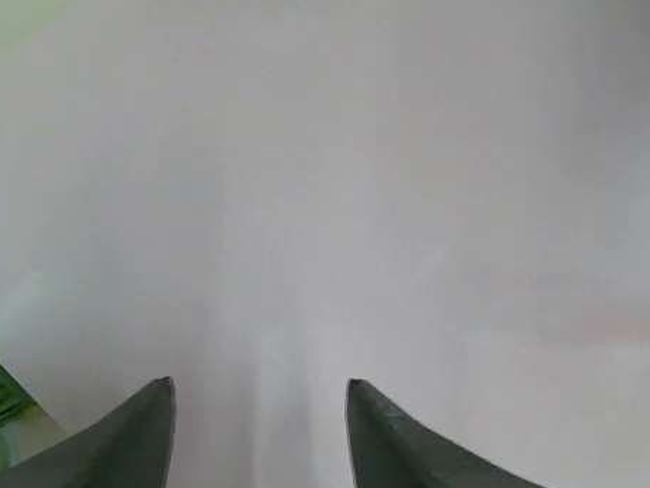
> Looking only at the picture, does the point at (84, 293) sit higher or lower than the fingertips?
In the picture, the point at (84, 293) appears higher than the fingertips.
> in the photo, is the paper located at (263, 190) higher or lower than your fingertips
The paper located at (263, 190) is higher in the photo.
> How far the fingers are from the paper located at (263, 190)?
The gap is 9.0 cm.
